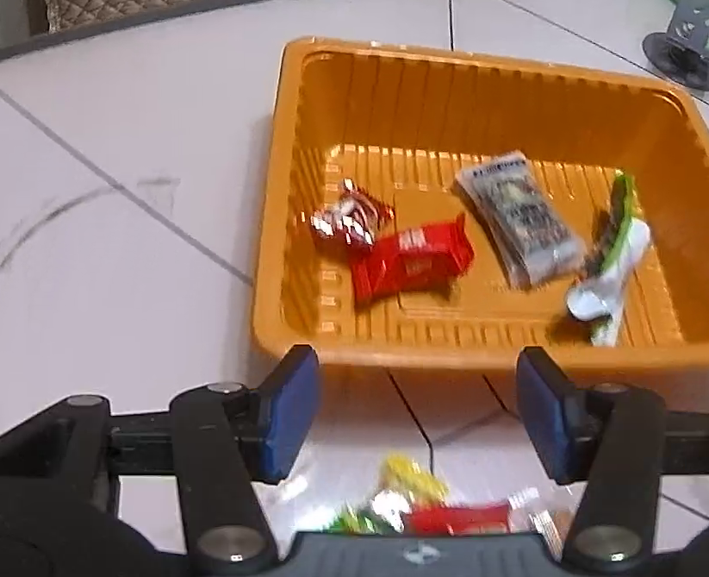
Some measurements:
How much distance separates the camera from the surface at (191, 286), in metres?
0.349
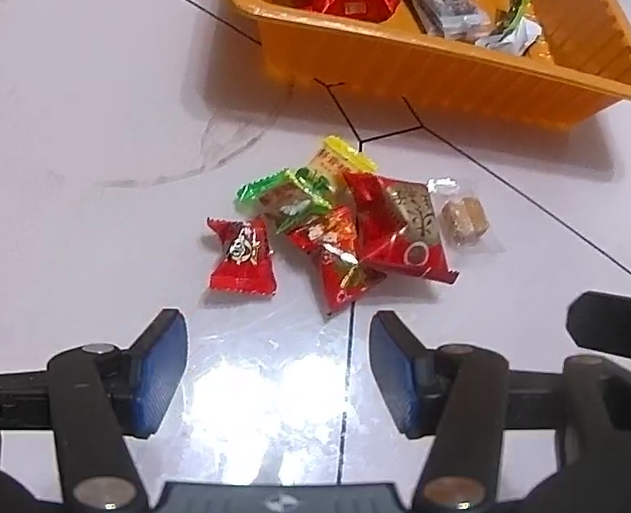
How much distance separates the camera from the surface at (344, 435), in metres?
0.256
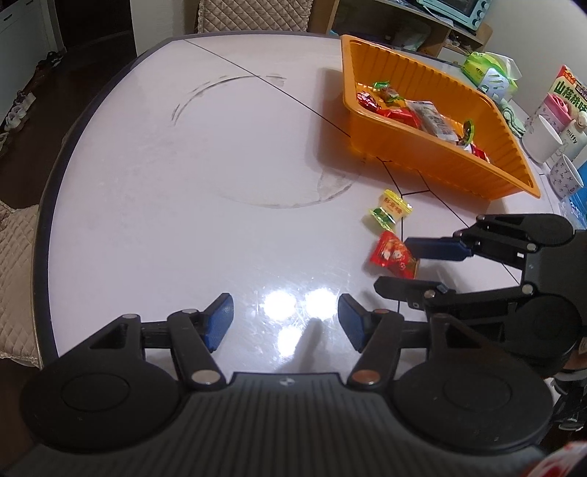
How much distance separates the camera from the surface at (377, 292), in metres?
0.192
